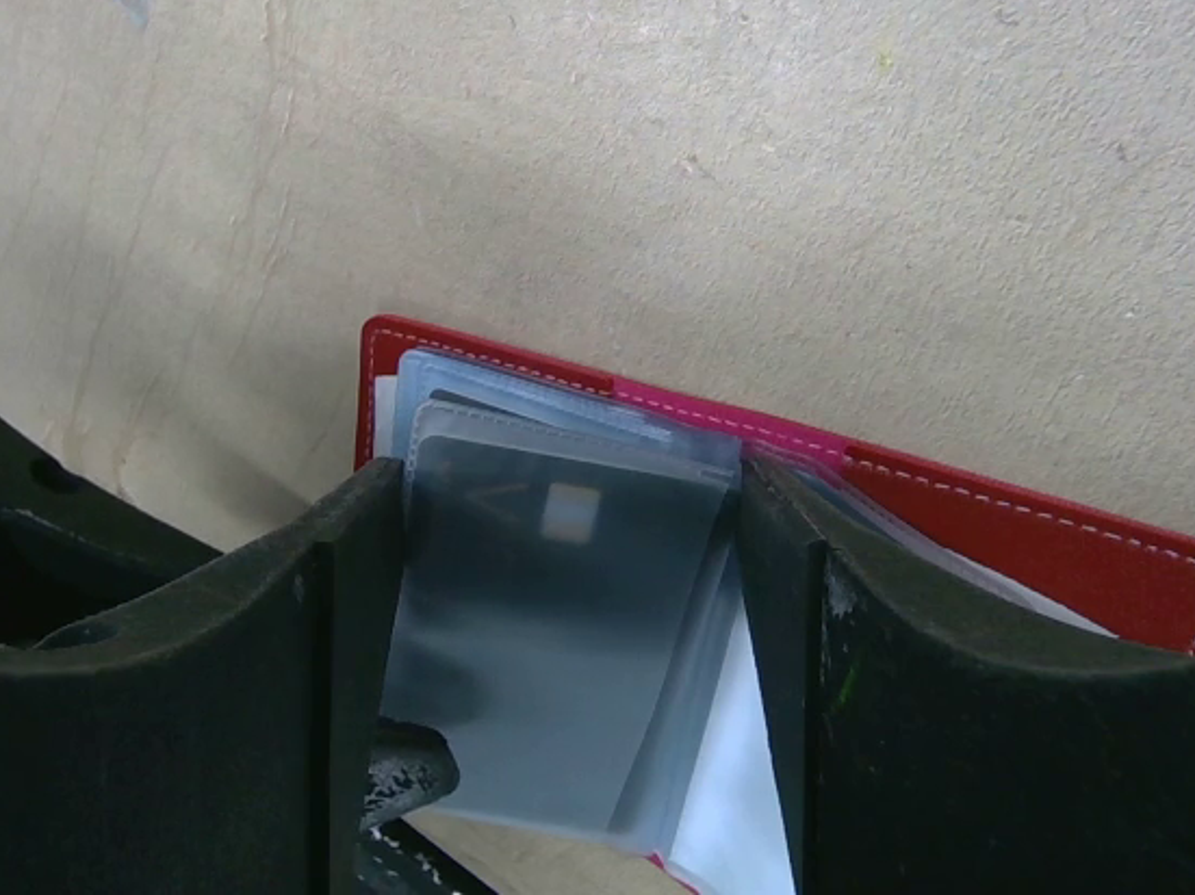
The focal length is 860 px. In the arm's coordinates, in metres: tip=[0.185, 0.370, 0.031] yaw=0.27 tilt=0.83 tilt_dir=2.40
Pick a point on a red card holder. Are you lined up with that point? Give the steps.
Red card holder: at (1163, 590)
Spot straight below the gripper: (571, 476)
Gap right in the image ~ 0.090 m
Gap up in the image ~ -0.009 m
Image right, in the arm's axes = (cos(yaw), sin(yaw)) = (cos(0.27), sin(0.27)) = (0.964, 0.267)
Image up, in the arm's axes = (-sin(yaw), cos(yaw)) = (-0.267, 0.964)
Move = gap right * image right + gap up * image up = 0.090 * (0.964, 0.267) + (-0.009) * (-0.267, 0.964) = (0.089, 0.015) m
Goal = tip + move = (0.185, 0.370) + (0.089, 0.015) = (0.274, 0.385) m
Length of the move = sqrt(0.089**2 + 0.015**2) = 0.090 m
Lined up (within 0.02 m)? 0.090 >= 0.02, so no
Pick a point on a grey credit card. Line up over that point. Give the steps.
Grey credit card: at (551, 568)
Spot straight below the gripper: (571, 476)
Gap right in the image ~ 0.000 m
Gap up in the image ~ -0.015 m
Image right, in the arm's axes = (cos(yaw), sin(yaw)) = (cos(0.27), sin(0.27)) = (0.964, 0.267)
Image up, in the arm's axes = (-sin(yaw), cos(yaw)) = (-0.267, 0.964)
Move = gap right * image right + gap up * image up = 0.000 * (0.964, 0.267) + (-0.015) * (-0.267, 0.964) = (0.004, -0.014) m
Goal = tip + move = (0.185, 0.370) + (0.004, -0.014) = (0.189, 0.356) m
Length of the move = sqrt(0.004**2 + (-0.014)**2) = 0.015 m
Lined up before moving (within 0.02 m)? 0.015 < 0.02, so yes
